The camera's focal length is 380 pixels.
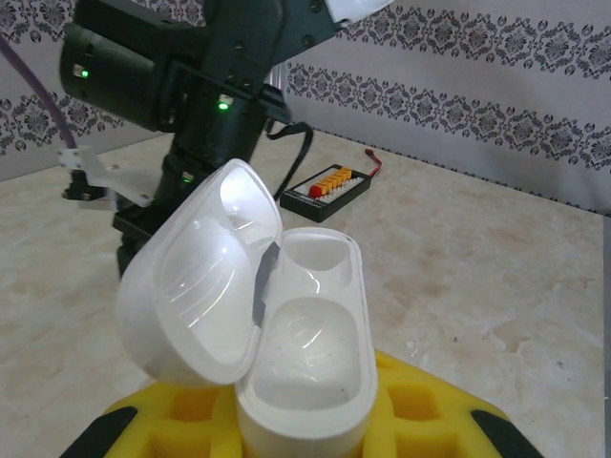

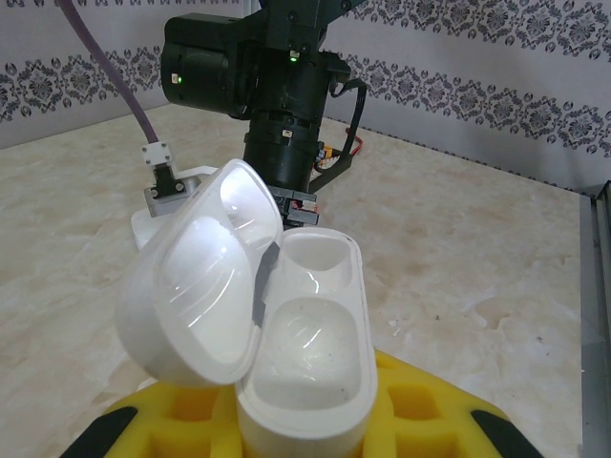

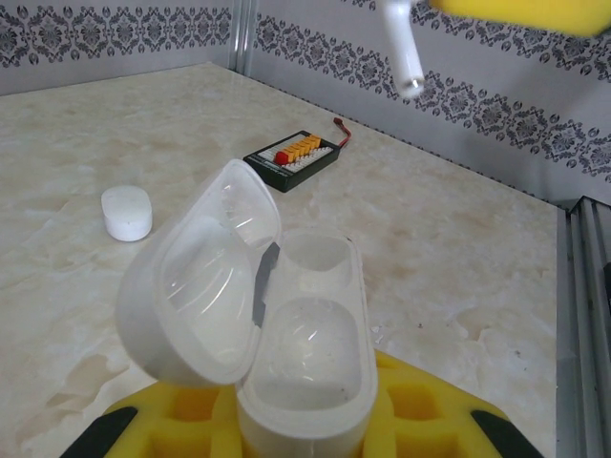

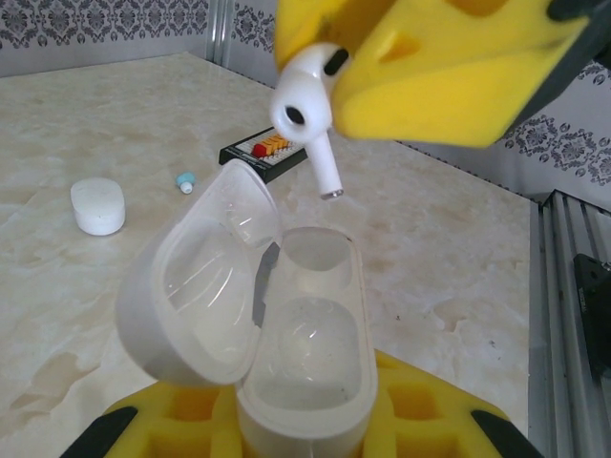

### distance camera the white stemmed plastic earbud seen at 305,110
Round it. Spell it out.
Seven centimetres.

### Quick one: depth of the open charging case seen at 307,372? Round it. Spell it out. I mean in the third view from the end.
Six centimetres.

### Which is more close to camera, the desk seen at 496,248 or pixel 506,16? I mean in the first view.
The desk seen at 496,248.

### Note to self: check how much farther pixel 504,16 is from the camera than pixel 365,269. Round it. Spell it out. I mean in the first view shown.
Nineteen centimetres.

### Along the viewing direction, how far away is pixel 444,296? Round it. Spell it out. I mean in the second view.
Thirty-five centimetres.

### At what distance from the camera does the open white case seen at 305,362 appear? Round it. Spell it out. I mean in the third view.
Six centimetres.

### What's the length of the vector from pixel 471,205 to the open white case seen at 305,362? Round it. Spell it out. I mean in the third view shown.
Fifty-two centimetres.

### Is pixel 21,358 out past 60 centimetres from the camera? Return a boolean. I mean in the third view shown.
False

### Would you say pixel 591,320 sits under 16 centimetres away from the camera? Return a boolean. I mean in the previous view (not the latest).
False

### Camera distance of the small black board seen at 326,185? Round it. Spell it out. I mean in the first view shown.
Fifty-two centimetres.

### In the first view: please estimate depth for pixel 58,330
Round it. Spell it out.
Thirty-one centimetres.

